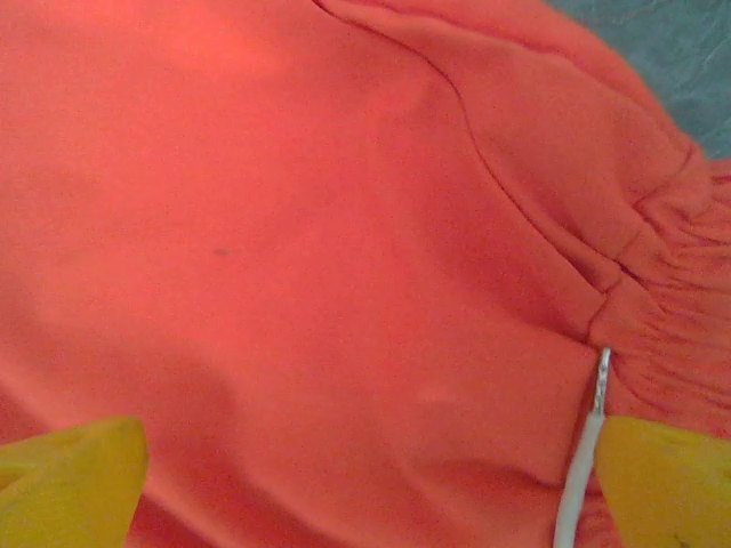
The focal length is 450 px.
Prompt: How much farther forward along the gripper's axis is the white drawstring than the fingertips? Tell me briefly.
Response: Roughly 2.6 cm ahead of the tips.

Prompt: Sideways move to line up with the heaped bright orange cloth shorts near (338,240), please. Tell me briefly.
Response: I'd say 1.1 cm to the left.

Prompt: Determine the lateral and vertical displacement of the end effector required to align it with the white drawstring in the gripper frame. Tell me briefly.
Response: Go 6.3 cm to the right and 4.1 cm down.

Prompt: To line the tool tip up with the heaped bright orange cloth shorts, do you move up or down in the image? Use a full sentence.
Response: It has to go up to point at the heaped bright orange cloth shorts.

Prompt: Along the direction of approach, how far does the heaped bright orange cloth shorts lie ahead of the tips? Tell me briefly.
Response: Approximately 7.6 cm.

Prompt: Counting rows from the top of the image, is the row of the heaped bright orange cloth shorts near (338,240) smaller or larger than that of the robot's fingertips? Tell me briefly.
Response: The row number is smaller for the heaped bright orange cloth shorts near (338,240).

